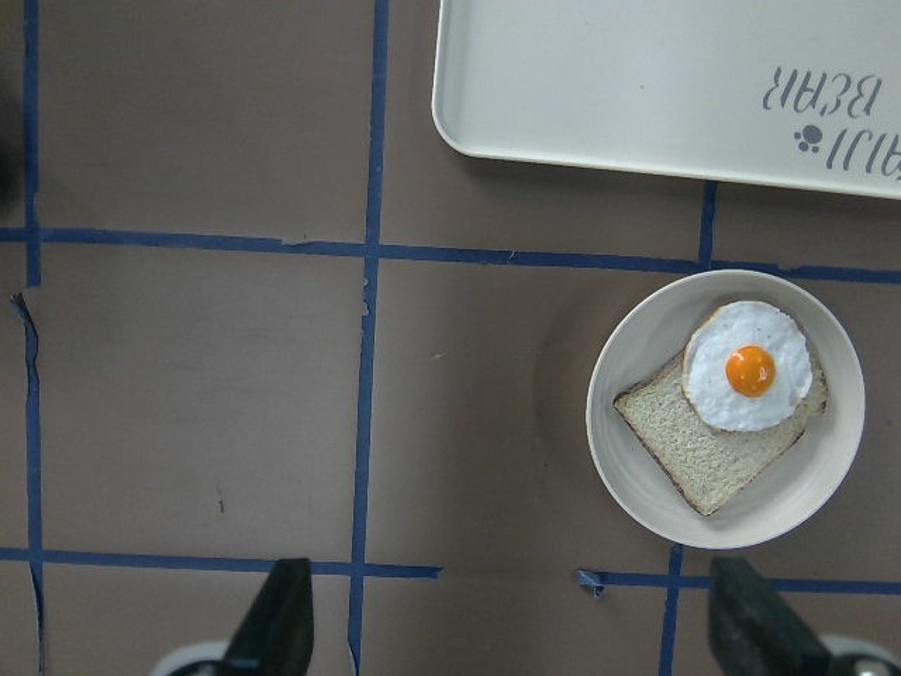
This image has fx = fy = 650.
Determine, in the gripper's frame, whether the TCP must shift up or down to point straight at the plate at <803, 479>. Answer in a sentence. In the gripper's own frame, the vertical direction toward the plate at <803, 479> is down.
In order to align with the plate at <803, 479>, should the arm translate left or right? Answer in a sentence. The plate at <803, 479> lies to the gripper's right.
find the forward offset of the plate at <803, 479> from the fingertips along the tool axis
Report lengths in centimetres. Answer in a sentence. Depth-wise, along the approach, the plate at <803, 479> lies in front of the fingers by 31.1 centimetres.
